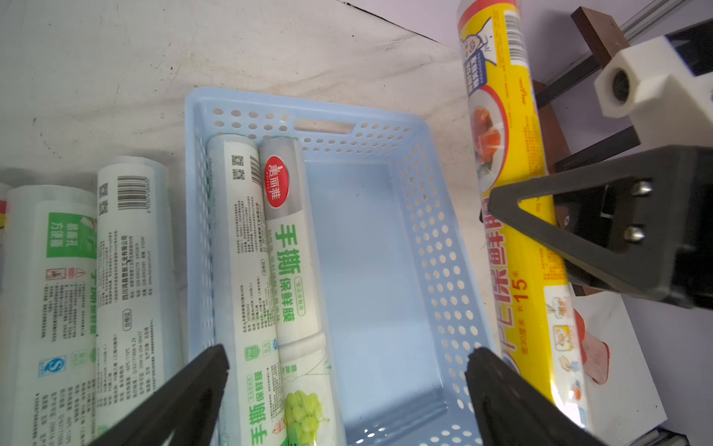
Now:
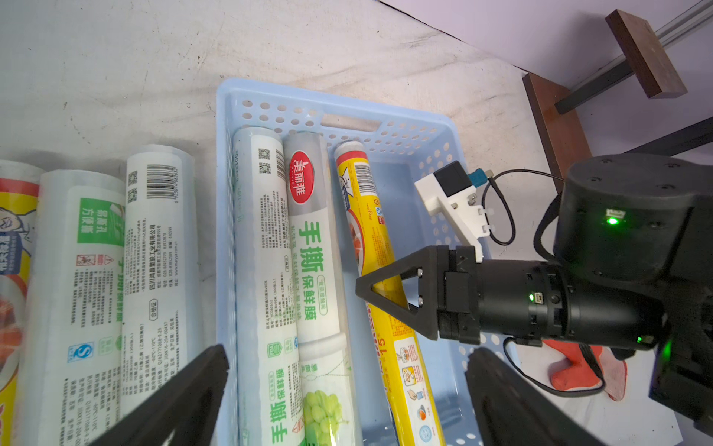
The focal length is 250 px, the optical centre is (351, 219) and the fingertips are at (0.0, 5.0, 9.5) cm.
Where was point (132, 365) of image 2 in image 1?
[106, 376]
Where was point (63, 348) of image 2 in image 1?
[34, 363]
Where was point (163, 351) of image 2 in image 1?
[137, 360]
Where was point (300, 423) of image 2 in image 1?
[281, 424]
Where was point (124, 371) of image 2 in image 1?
[98, 383]
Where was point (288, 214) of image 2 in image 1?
[265, 218]
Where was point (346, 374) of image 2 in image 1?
[326, 372]
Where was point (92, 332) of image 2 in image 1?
[64, 345]
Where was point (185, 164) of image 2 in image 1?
[157, 174]
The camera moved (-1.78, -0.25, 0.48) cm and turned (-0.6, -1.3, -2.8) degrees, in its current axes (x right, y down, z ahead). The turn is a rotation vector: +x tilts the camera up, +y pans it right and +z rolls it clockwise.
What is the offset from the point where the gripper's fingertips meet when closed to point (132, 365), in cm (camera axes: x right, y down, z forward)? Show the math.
Match in image 1: (106, 376)
Lens distortion: small
Without the rotation = (106, 376) rotated by (0.6, 1.3, 2.8) degrees = (111, 357)
Disparity in x = 111 - 132 = -21 px
Pixels from centre = 111 - 351 = -240 px
Depth = (focal length · move right - pixels from centre · move ahead) / disparity = (250 · (-1.78) - (-240) · 0.48) / (-21) = (-445 - (-115.2)) / (-21) = -329.8 / (-21) = 15.7 cm
Right of the camera ≈ -13.8 cm
Down from the camera ≈ 8.6 cm
Offset = (right, down, depth) - fingertips = (-13.8, 8.6, 15.7) - (0.0, 5.0, 9.5) = (-13.8, 3.6, 6.2) cm
Would the fingertips close on that exact spot? no
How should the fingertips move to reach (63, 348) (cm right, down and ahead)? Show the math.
Match in image 1: (34, 363)
Lens distortion: small
Without the rotation = (34, 363) rotated by (0.6, 1.3, 2.8) degrees = (44, 341)
Disparity in x = 44 - 63 = -19 px
Pixels from centre = 44 - 351 = -307 px
Depth = (focal length · move right - pixels from centre · move ahead) / disparity = (250 · (-1.78) - (-307) · 0.48) / (-19) = (-445 - (-147.36)) / (-19) = -297.64 / (-19) = 15.7 cm
Right of the camera ≈ -18.2 cm
Down from the camera ≈ 7.6 cm
Offset = (right, down, depth) - fingertips = (-18.2, 7.6, 15.7) - (0.0, 5.0, 9.5) = (-18.2, 2.6, 6.2) cm
Would the fingertips close on that exact spot? no
